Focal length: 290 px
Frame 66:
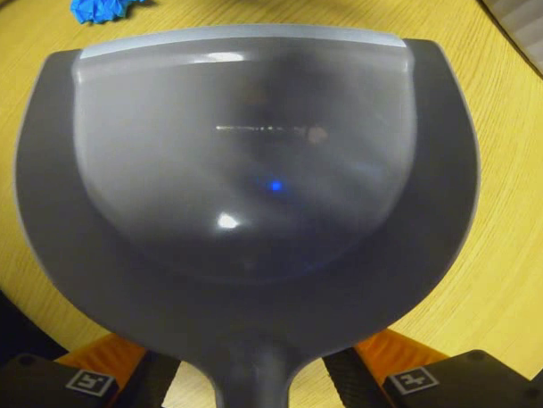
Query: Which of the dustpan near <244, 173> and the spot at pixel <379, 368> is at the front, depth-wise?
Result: spot at pixel <379, 368>
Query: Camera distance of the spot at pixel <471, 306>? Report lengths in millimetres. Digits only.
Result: 153
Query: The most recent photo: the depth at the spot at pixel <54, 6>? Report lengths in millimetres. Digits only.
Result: 127
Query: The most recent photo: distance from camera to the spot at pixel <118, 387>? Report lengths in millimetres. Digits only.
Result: 63
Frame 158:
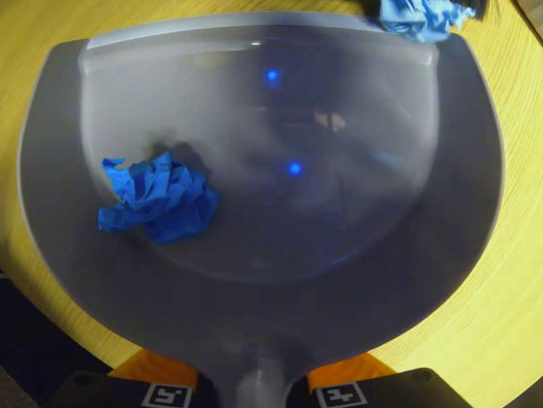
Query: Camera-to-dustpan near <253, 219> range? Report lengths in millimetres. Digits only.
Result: 143
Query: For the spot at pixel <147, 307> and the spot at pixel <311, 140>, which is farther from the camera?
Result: spot at pixel <311, 140>
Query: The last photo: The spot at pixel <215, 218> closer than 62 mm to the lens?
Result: no
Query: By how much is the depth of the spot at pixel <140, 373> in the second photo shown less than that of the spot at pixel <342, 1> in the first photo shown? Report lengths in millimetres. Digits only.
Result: 68
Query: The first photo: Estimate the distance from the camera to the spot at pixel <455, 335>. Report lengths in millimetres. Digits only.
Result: 154
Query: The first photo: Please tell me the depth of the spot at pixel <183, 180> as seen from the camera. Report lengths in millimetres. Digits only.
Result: 142
